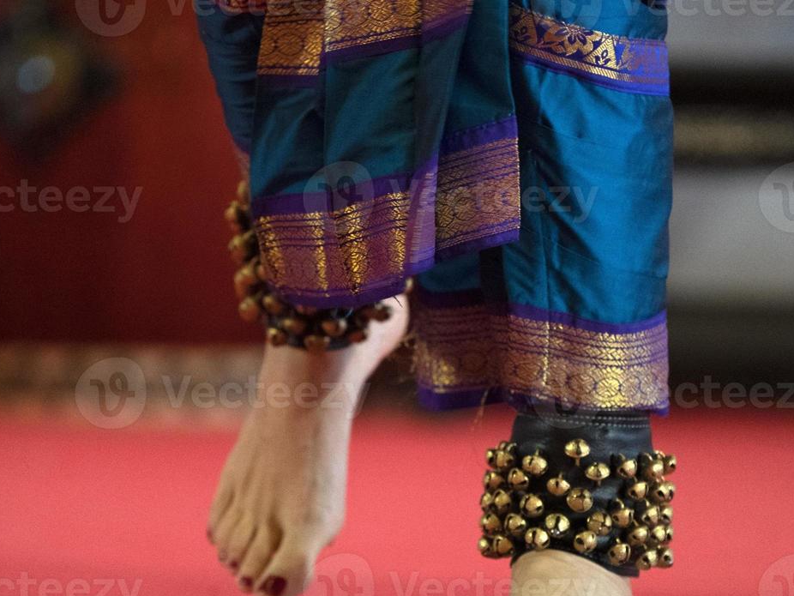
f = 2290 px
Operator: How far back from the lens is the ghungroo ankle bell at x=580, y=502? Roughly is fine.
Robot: ~5 ft.
